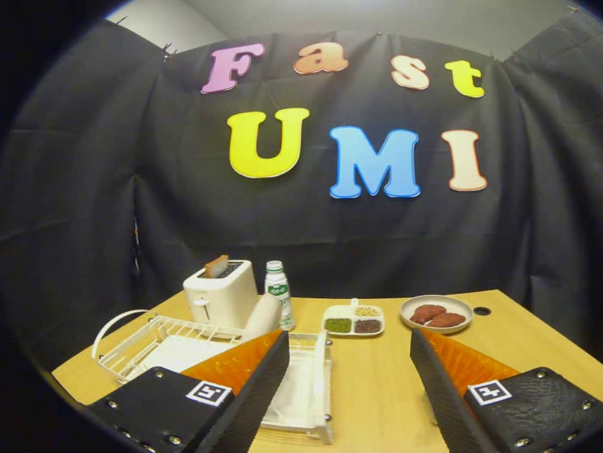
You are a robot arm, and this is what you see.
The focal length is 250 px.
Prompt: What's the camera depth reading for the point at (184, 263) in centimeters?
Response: 90.6cm.

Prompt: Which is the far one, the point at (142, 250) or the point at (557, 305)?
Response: The point at (142, 250).

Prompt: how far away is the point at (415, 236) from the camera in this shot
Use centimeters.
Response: 82.1cm.

